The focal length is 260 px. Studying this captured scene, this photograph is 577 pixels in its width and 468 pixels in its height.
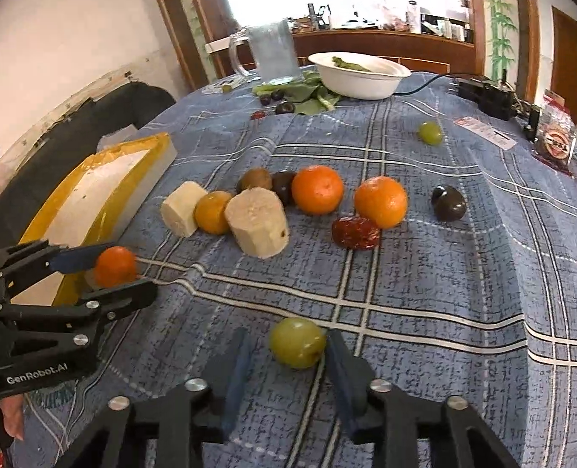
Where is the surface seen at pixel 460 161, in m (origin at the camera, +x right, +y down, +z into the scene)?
(0.162, -0.075, 0.204)

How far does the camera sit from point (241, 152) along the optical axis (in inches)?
10.39

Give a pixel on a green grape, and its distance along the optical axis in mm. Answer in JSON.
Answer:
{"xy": [298, 342], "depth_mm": 101}

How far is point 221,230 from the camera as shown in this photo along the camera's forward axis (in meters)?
0.18

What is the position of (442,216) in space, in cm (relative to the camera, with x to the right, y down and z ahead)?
(10.3, -1.5, 15.5)

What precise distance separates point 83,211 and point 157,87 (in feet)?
3.94

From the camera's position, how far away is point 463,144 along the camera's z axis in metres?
0.22

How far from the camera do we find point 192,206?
18.5cm

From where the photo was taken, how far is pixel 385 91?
30.8 cm

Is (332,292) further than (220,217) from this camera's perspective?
No

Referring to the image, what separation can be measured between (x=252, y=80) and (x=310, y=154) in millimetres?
417

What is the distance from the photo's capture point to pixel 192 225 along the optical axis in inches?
7.35

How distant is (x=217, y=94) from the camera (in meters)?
0.51

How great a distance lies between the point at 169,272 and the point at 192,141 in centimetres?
22.2

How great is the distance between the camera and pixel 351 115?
0.28 meters

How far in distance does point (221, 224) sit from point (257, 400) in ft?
0.37

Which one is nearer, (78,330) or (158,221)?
(78,330)

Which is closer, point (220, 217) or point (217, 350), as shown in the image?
point (217, 350)
